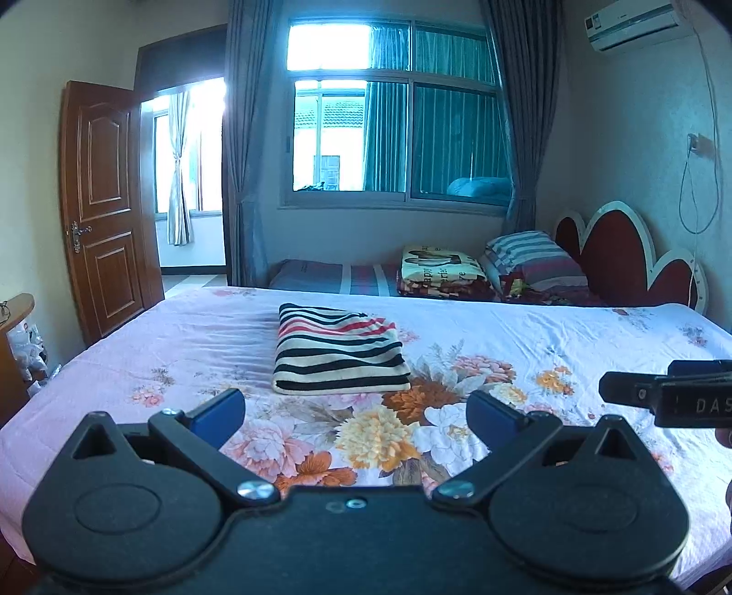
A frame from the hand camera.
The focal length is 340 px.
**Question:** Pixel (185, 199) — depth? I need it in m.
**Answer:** Close to 3.46m.

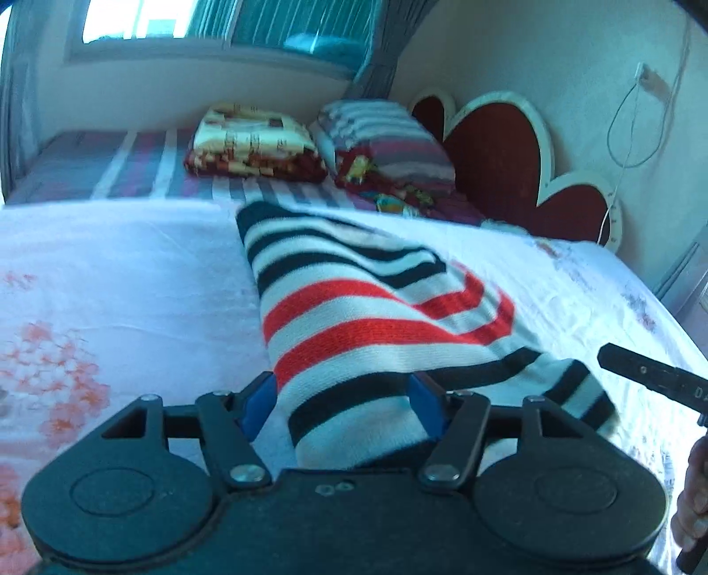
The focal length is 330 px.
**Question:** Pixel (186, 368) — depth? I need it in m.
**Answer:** Close to 0.18m.

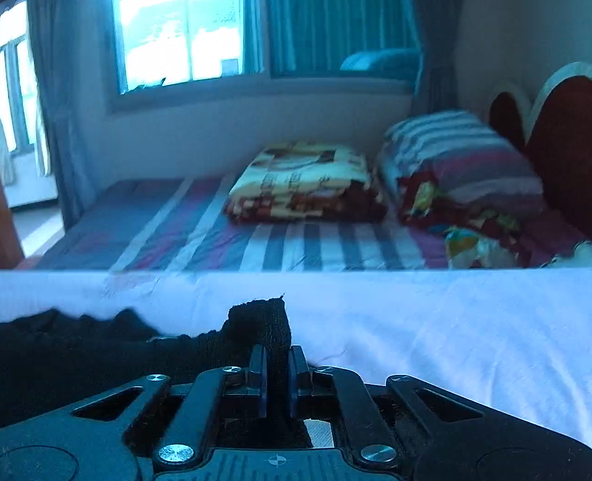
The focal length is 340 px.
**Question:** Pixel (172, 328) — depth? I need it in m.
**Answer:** Close to 0.23m.

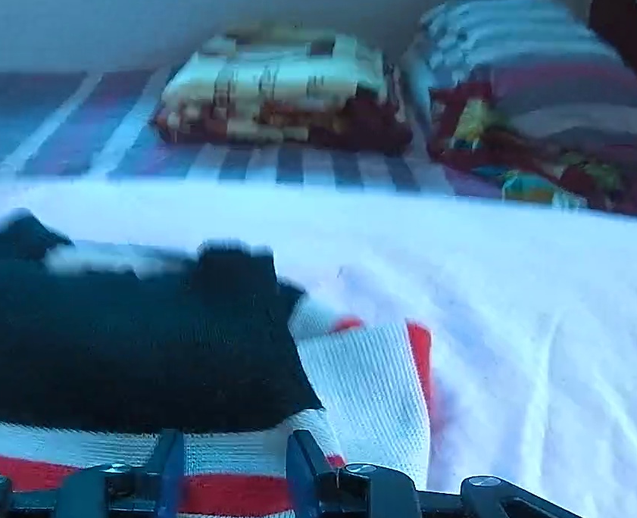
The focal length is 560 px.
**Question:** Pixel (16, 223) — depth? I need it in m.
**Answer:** Close to 0.26m.

